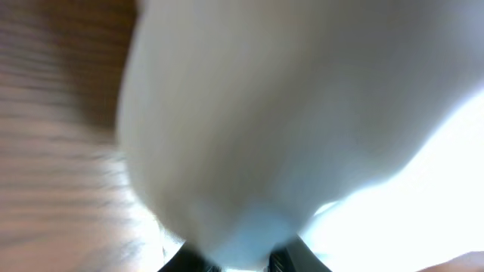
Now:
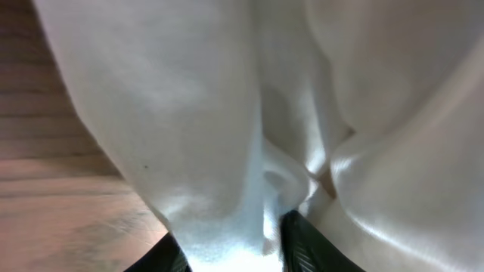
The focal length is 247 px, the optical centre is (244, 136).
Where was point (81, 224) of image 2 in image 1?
[100, 245]
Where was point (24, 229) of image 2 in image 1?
[58, 244]
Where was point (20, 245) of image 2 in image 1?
[49, 259]
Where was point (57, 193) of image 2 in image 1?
[92, 216]
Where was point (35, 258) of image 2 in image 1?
out of view
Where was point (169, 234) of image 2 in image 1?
on the gripper
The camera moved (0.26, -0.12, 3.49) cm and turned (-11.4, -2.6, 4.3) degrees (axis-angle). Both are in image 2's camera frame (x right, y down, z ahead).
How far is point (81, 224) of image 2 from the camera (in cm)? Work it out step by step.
Match in image 1: (100, 245)
Lens distortion: small
Corrected for the turn = (100, 245) rotated by (11.4, 2.6, -4.3) degrees = (129, 198)
Parallax in x = 129 - 81 = 48 px
Pixels from centre = 129 - 244 = -115 px
Depth = (focal length * move right - pixels from centre * move ahead) / parallax = (247 * 0.26 - (-115) * 3.49) / 48 = (64.22 - (-401.35)) / 48 = 465.57 / 48 = 9.7 cm
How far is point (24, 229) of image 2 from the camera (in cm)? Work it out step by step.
Match in image 1: (58, 244)
Lens distortion: small
Corrected for the turn = (58, 244) rotated by (11.4, 2.6, -4.3) degrees = (92, 199)
Parallax in x = 92 - 24 = 68 px
Pixels from centre = 92 - 244 = -152 px
Depth = (focal length * move right - pixels from centre * move ahead) / parallax = (247 * 0.26 - (-152) * 3.49) / 68 = (64.22 - (-530.48)) / 68 = 594.7 / 68 = 8.7 cm
